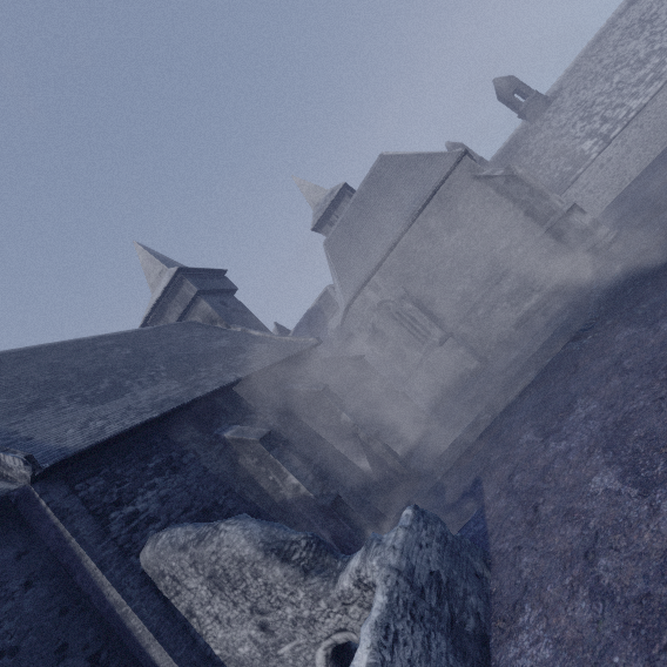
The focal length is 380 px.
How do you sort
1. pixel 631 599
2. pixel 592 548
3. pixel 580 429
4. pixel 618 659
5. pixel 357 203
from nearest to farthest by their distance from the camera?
pixel 618 659
pixel 631 599
pixel 592 548
pixel 580 429
pixel 357 203

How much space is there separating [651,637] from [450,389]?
1734cm

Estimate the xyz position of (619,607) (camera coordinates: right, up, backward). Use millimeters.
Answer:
(3082, -2950, -4018)

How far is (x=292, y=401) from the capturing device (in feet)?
47.7

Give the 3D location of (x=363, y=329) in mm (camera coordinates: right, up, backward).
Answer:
(1839, 269, -22850)

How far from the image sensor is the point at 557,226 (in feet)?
52.6

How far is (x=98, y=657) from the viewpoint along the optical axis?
6518mm

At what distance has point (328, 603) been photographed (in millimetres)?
5585

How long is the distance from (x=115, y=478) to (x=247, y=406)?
4.82 metres

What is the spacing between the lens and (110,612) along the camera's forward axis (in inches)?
269

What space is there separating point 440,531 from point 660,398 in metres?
4.16

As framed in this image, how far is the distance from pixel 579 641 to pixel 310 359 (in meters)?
14.7

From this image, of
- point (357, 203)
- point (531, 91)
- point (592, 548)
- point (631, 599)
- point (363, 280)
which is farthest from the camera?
point (531, 91)

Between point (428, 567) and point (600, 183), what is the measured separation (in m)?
28.8

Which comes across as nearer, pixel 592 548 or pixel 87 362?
pixel 592 548

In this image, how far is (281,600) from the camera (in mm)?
5935

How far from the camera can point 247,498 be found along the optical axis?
986cm

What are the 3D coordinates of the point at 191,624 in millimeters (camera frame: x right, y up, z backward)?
(-2570, -5286, -7000)

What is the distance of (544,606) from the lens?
4.86m

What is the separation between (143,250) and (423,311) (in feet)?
56.4

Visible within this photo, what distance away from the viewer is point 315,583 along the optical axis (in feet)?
18.8

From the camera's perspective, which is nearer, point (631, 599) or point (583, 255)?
point (631, 599)

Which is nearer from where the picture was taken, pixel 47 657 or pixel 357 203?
pixel 47 657
